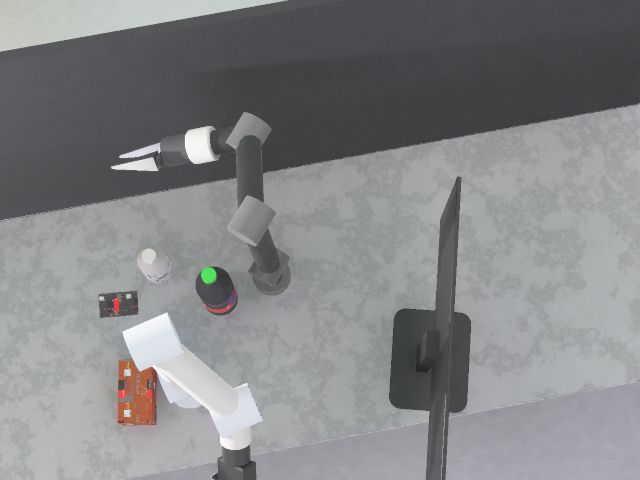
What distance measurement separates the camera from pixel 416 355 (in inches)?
110.58

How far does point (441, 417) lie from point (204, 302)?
60.3 centimetres

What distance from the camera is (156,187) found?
353.5 cm

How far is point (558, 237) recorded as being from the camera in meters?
2.871

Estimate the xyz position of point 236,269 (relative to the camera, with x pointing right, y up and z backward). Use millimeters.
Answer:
(-186, -66, -2859)

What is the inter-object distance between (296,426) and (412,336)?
0.320 m

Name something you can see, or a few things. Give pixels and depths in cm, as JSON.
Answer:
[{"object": "box", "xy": [136, 394], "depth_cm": 272.1}, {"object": "bottle", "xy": [154, 264], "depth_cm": 272.3}]

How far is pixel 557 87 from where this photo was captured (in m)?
3.319

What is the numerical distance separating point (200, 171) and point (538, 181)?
0.992 meters

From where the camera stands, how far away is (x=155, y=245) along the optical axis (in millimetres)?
2871

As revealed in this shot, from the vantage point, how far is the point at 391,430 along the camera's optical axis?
3.444m

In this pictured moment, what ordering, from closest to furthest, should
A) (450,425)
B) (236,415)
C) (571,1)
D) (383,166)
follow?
(236,415) → (571,1) → (383,166) → (450,425)

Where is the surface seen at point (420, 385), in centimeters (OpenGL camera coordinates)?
(21.9, -31.7, -279.5)

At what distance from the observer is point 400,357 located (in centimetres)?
280.8

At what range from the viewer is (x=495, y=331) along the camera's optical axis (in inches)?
111.38

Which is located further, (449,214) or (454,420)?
(454,420)

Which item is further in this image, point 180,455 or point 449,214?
point 180,455

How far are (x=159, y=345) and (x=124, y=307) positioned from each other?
1.999 ft
